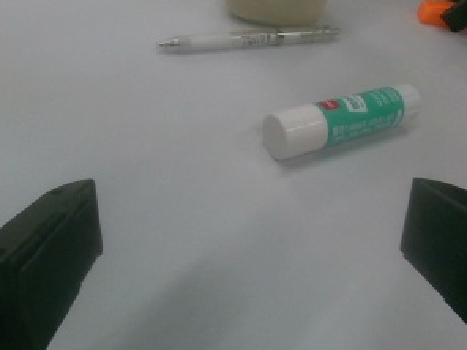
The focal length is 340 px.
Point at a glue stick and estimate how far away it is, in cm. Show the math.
Position in the image: (310, 128)
Edge pixels: (335, 99), (348, 141)
Span in pixels = sqrt((348 - 335)^2 + (141 - 99)^2) = 44 px
Real span: about 2.5 cm
Depth = focal length * real span / span in pixels = 340 * 2.5 / 44 = 19.3 cm
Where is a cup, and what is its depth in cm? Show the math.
Position in the image: (276, 3)
Edge pixels: (227, 4), (325, 4)
Span in pixels = 325 - 227 = 98 px
Real span: about 7.7 cm
Depth = focal length * real span / span in pixels = 340 * 7.7 / 98 = 26.7 cm
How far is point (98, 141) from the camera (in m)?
0.189
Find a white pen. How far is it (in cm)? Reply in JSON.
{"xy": [267, 37], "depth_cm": 25.9}
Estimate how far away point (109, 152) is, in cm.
18.4
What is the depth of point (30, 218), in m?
0.070
